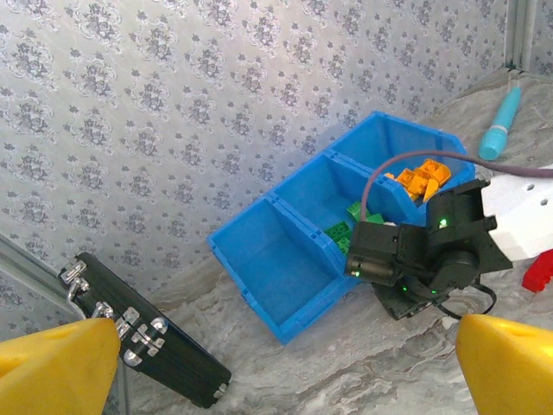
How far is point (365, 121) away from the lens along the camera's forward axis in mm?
725

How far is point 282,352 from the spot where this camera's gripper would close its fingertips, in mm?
514

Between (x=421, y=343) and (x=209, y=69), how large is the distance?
567mm

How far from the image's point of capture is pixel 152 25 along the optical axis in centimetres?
53.5

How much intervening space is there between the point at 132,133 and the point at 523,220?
0.588m

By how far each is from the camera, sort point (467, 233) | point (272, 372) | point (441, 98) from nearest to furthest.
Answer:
point (467, 233) → point (272, 372) → point (441, 98)

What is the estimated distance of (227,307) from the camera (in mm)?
671

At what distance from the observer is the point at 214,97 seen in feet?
2.074

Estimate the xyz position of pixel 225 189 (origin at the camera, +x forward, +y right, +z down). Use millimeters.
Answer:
(743, -120, -40)

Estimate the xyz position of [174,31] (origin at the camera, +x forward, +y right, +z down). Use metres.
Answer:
(0.552, -0.174, -0.290)

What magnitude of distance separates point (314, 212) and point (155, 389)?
1.505 ft

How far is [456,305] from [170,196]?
55.5cm

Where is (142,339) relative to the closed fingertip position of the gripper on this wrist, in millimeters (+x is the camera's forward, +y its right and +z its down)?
(319, -171, 125)

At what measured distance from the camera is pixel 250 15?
0.586 metres

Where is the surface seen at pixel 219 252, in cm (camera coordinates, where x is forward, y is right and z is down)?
(61.8, -11.2, 8.1)

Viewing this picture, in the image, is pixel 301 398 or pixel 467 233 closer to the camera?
pixel 467 233

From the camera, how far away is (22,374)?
6.2 centimetres

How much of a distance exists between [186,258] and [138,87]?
15.43 inches

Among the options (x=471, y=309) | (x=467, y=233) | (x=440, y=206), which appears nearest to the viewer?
(x=467, y=233)

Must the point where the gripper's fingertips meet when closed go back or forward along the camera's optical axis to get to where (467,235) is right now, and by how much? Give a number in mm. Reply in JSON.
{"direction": "forward", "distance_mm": 195}

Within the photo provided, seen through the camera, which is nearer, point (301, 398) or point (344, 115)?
point (301, 398)

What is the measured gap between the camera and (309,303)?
0.542 meters

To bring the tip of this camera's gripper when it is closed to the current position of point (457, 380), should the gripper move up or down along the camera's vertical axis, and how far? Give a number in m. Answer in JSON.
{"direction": "down", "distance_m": 0.193}

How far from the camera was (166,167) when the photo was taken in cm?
66.2

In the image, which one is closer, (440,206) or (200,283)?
(440,206)

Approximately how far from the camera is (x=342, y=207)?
2.395ft
